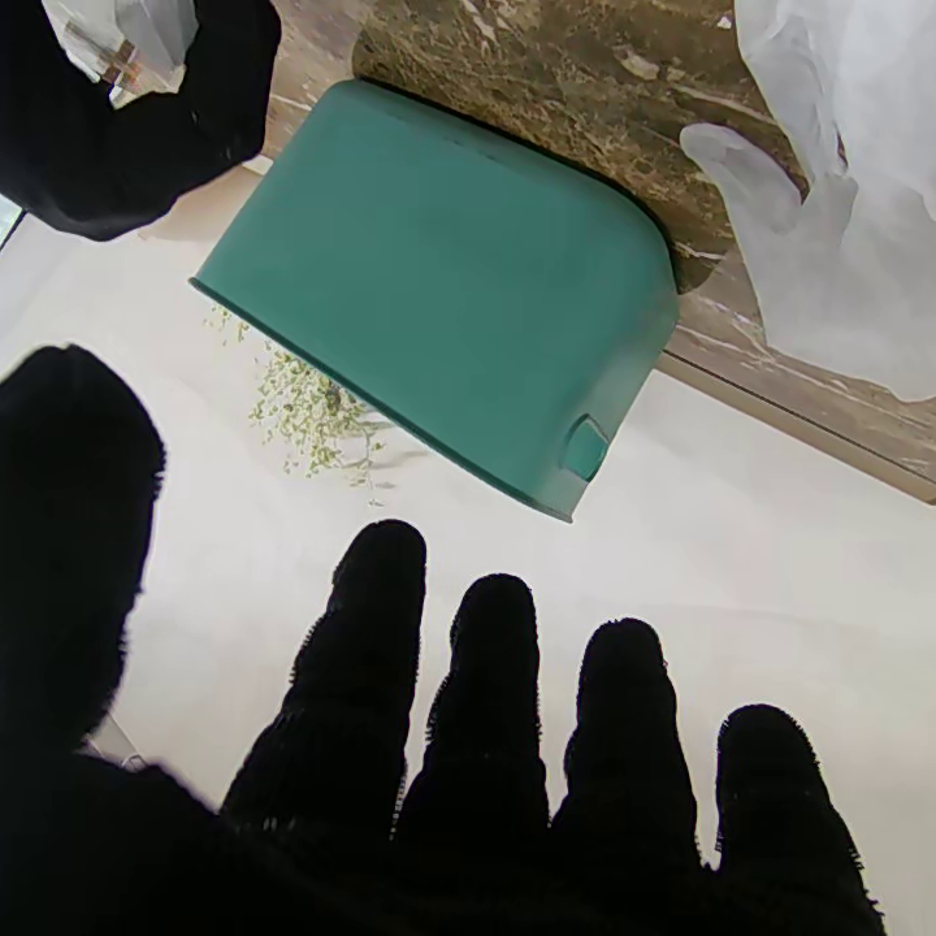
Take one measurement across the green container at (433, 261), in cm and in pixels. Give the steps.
Real size ~ 14.5 cm
Edge pixels: (375, 409), (540, 153)
Apparent size = sqrt((540 - 375)**2 + (409 - 153)**2) = 305 px
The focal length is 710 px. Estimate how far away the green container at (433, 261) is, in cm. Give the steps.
Distance = focal length * real size / apparent size = 710 * 14.5 / 305 = 33.8 cm
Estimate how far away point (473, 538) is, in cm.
67.6
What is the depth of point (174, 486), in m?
0.84
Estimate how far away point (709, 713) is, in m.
0.56
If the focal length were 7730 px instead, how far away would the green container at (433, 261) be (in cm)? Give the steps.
Distance = focal length * real size / apparent size = 7730 * 14.5 / 305 = 367.5 cm
